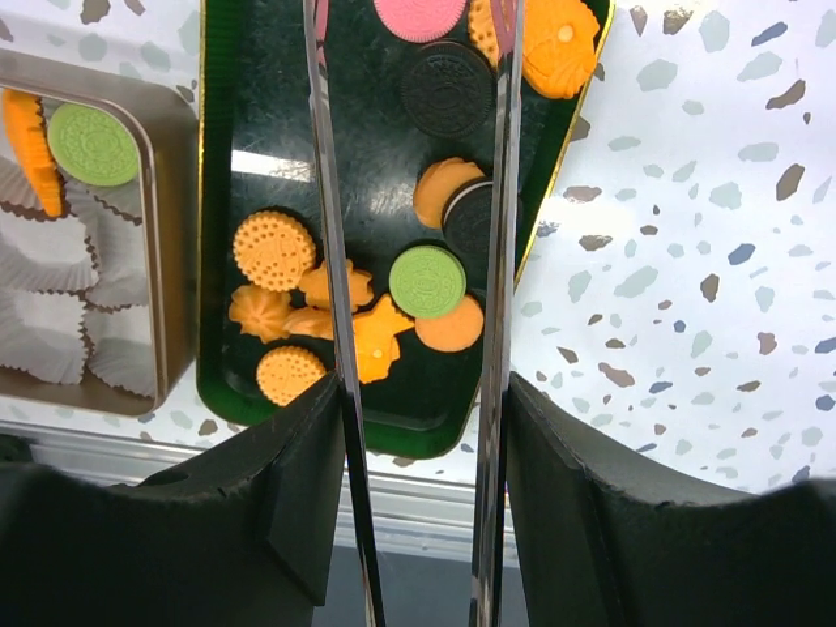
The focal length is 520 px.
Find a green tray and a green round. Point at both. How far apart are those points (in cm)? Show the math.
Green tray: pixel (254, 111), depth ≈ 27.0 cm
Green round: pixel (427, 281), depth ≈ 30.2 cm
Difference in the image plane ≈ 12.7 cm
Depth difference = 30.2 - 27.0 = 3.2 cm
Total distance = sqrt(difference in the image plane^2 + depth difference^2) = sqrt(12.7^2 + 3.2^2) = 13.1 cm
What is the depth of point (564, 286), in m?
0.321
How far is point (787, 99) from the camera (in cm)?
26.3
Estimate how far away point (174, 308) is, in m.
0.297
